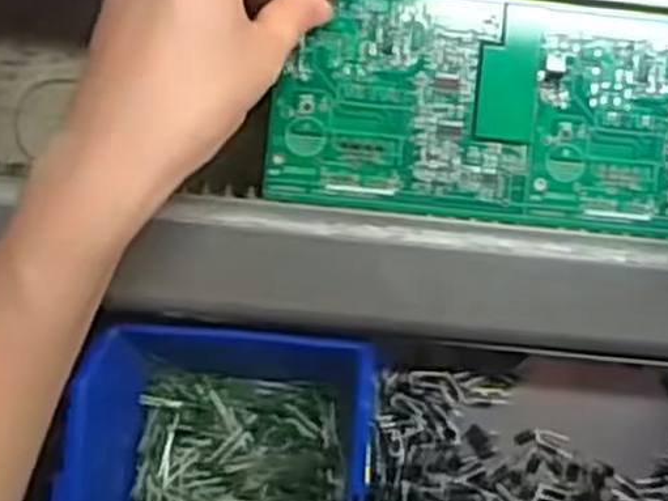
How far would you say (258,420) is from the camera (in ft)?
1.51

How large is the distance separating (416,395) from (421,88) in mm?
143

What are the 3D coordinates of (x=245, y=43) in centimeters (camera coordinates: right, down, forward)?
(-2.9, -7.4, 35.4)

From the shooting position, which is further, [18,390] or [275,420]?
[275,420]

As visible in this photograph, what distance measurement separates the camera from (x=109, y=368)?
0.44 m

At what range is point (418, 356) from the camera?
45.5cm

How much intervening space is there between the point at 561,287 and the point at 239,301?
134 mm

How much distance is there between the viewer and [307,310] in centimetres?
41.2

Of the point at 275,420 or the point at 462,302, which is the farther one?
the point at 275,420

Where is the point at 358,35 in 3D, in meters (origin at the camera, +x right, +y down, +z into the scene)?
(0.013, -0.091, 0.408)

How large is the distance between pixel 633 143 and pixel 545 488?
17.0 centimetres

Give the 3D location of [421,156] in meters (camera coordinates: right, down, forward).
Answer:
(0.039, -0.040, 0.407)

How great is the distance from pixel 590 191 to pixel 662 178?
0.106ft

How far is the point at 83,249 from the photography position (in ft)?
1.12

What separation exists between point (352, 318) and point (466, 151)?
0.09m

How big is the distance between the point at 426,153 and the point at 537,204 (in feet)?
0.17

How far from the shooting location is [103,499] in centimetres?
43.8

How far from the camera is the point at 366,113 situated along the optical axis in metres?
0.41

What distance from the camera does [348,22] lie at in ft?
1.34

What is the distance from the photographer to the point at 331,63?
0.41m
